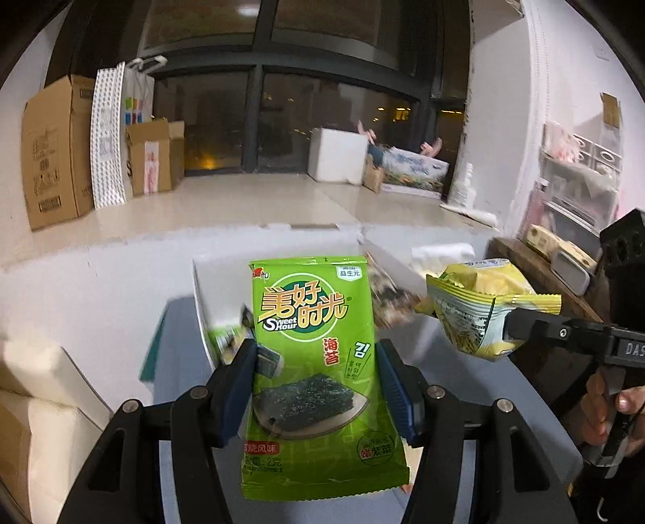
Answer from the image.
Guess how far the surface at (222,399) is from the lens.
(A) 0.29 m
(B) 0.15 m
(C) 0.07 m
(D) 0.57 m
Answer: C
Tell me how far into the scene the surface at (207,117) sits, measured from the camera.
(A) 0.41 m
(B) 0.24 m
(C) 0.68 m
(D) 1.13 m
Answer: C
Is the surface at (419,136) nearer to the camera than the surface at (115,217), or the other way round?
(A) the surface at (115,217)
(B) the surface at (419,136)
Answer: A
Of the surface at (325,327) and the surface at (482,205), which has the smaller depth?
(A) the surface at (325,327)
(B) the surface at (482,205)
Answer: A
